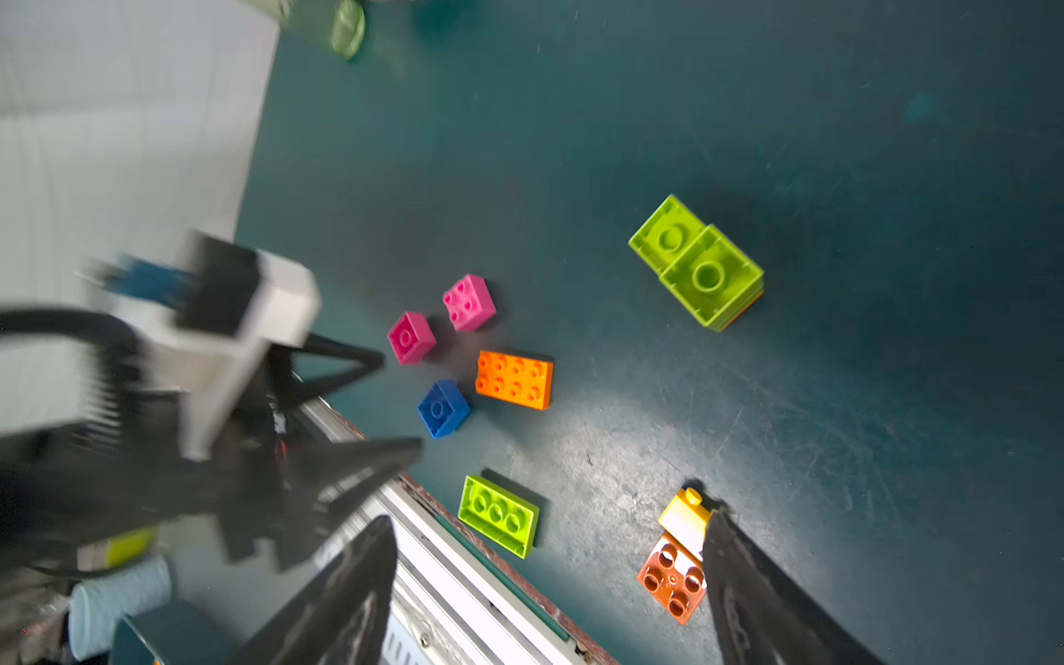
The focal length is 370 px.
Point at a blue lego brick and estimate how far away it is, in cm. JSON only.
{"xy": [445, 407], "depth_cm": 30.6}
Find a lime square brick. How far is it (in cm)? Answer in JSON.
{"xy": [674, 227], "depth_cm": 20.1}
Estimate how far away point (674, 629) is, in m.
0.221
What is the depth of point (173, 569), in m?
0.582
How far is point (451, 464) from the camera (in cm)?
31.7
